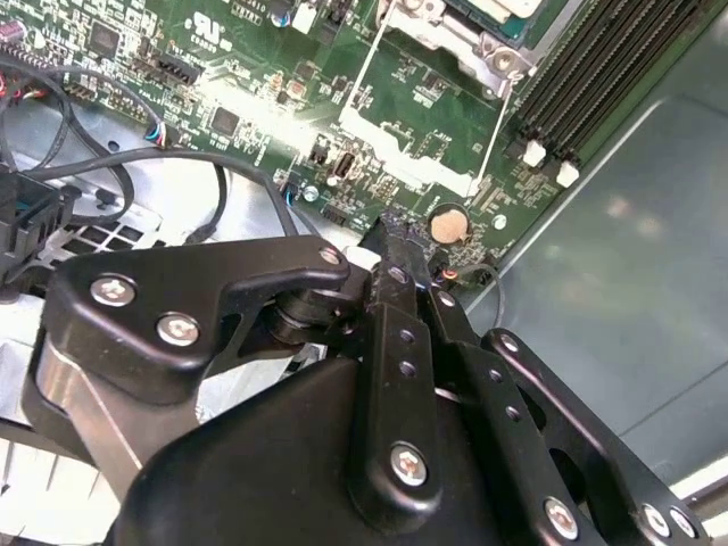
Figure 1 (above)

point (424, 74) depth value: 200 mm
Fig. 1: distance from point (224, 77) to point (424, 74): 89 mm
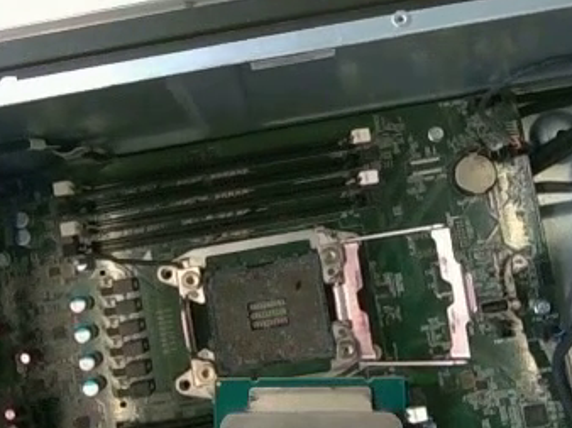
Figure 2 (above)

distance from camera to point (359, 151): 326 mm
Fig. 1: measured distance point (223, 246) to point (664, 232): 159 mm
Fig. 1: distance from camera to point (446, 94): 205 mm
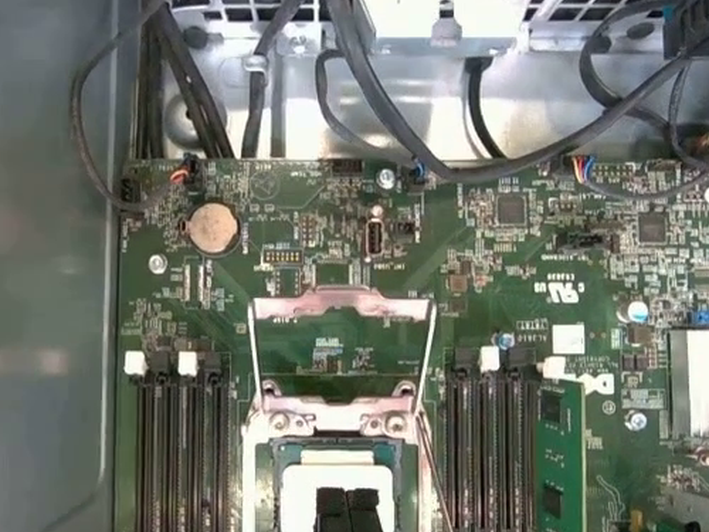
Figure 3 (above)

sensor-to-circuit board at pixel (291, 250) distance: 232 mm
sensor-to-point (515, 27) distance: 161 mm
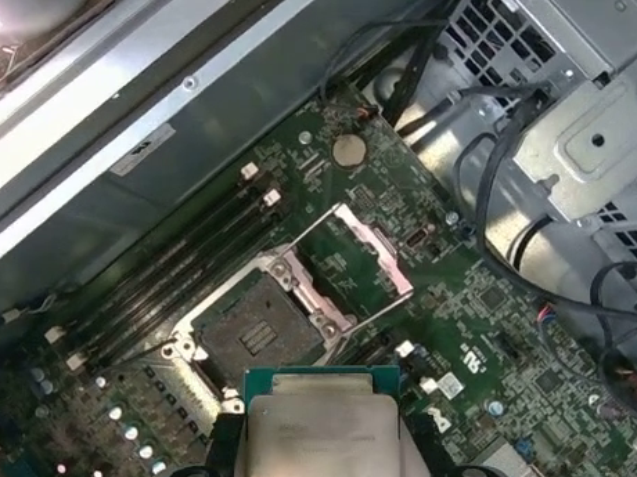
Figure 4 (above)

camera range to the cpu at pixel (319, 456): 155 mm
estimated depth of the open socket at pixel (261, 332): 325 mm
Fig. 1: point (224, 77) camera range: 201 mm
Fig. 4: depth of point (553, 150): 255 mm
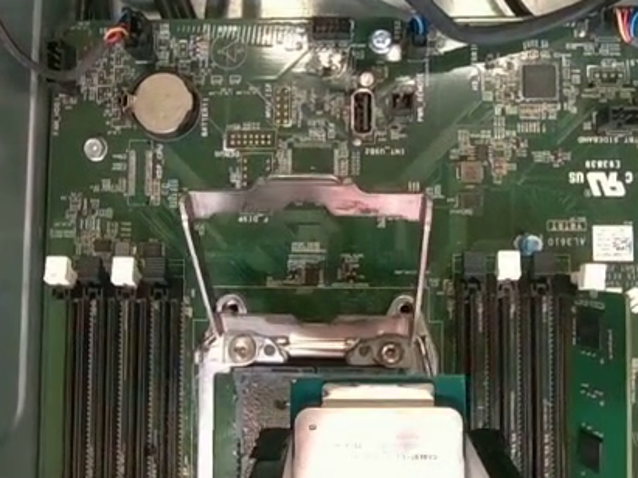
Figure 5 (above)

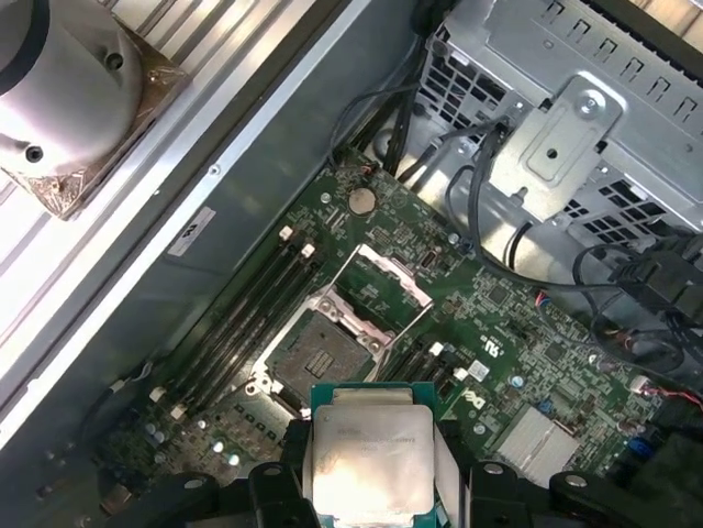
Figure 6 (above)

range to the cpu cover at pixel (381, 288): 326 mm
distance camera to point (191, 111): 361 mm
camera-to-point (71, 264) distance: 354 mm
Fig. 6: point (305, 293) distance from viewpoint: 325 mm
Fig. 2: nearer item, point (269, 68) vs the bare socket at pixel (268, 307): Point (269, 68)
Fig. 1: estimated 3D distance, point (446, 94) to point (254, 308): 152 mm
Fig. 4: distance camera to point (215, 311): 325 mm
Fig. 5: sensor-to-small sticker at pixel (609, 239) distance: 193 mm
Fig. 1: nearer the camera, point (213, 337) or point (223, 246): Point (213, 337)
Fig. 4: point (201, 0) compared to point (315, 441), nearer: Point (315, 441)
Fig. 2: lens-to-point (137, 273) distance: 336 mm
